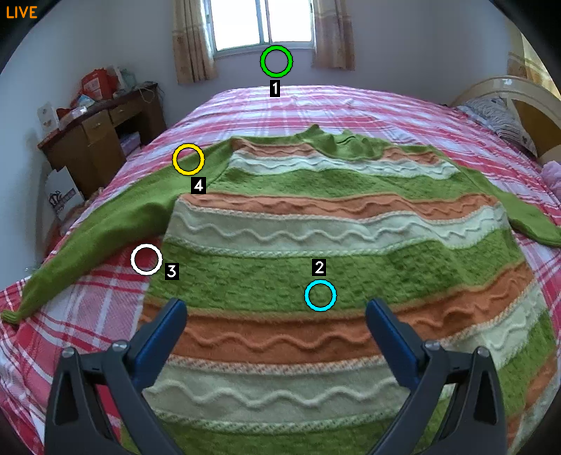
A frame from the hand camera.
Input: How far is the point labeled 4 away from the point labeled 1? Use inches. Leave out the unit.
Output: 73.0
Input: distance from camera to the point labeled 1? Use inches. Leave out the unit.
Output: 55.8
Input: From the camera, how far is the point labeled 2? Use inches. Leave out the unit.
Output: 5.1
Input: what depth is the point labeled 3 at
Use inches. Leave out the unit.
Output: 6.2
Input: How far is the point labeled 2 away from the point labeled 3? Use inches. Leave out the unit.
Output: 5.5
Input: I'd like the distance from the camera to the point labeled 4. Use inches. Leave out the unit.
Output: 10.4
